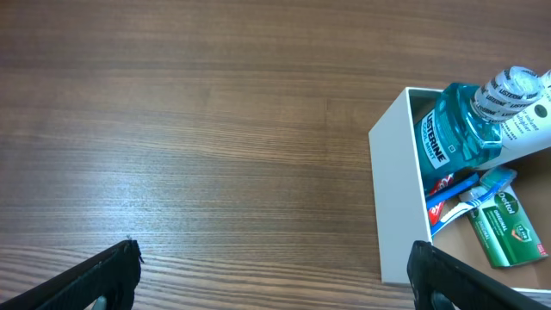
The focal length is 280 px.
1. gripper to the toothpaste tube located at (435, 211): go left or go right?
right
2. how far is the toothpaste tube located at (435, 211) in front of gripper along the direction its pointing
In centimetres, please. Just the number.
18.3
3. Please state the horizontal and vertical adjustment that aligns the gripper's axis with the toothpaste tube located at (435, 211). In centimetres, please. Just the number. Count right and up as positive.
(18.0, -12.2)
